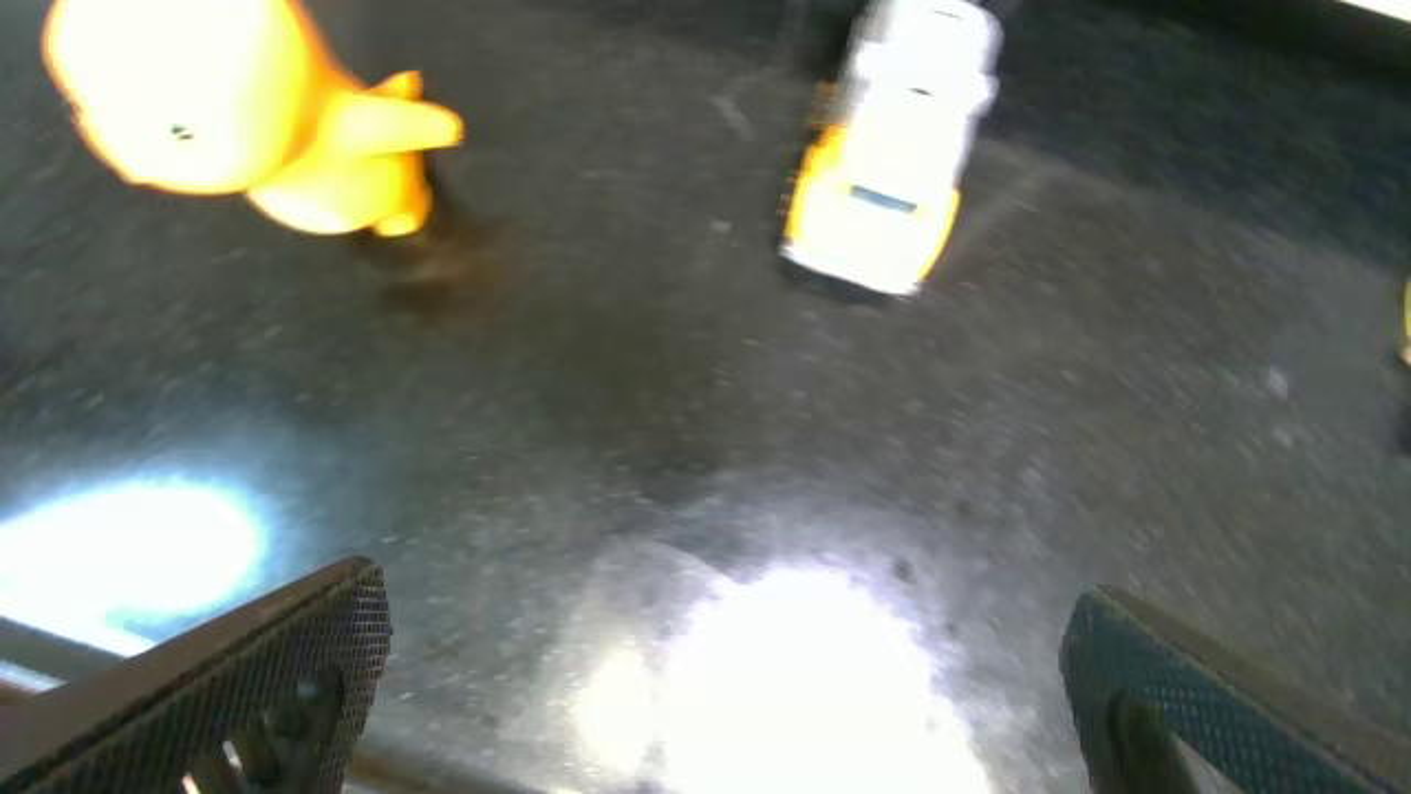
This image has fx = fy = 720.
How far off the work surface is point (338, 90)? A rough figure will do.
9 cm

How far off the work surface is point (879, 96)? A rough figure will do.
7 cm

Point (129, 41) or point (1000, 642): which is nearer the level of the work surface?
Point (1000, 642)

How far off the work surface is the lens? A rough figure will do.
31 cm

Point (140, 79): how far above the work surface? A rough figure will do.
13 cm

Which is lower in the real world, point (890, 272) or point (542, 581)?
Point (542, 581)

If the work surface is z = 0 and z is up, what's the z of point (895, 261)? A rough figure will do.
3 cm

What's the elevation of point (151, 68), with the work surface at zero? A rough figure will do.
13 cm

